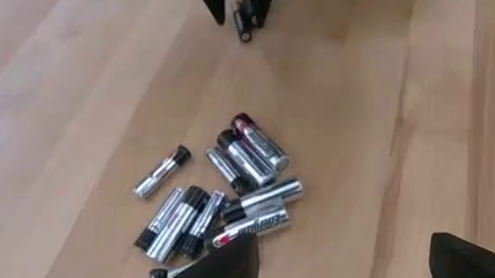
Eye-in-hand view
**In the horizontal range covered by the silver-and-black battery at pixel (260, 173) and the small battery at pixel (175, 161), is the small battery at pixel (175, 161) at the left or right end?**
left

**To slide the silver-and-black battery at pixel (260, 173) horizontally in the image until it touches the small battery at pixel (175, 161), which way does the silver-and-black battery at pixel (260, 173) move, right or left?**
left

